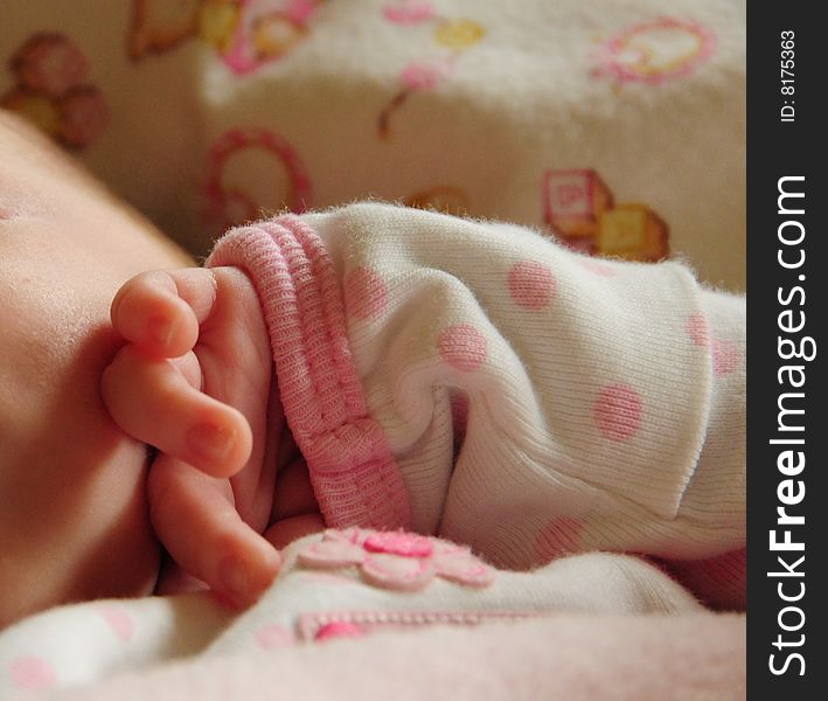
Which is further into the scene, the spot at (x=346, y=41) or the pink ribbed cuff?

spot at (x=346, y=41)

Please determine whether the spot at (x=4, y=316) is closer to the camera than the spot at (x=551, y=89). Answer yes or no.

Yes.

Guess how far the embroidered flower applique is from the lens. Answer in mm.

213

The embroidered flower applique near (x=397, y=559) to the spot at (x=5, y=358), how far (mm)?

58

Please compute the straight-line distance between the pink ribbed cuff near (x=319, y=372) and the spot at (x=346, y=41). Answer in mm.

88

Depth estimate for the spot at (x=5, y=358), please. Answer in mm.

216

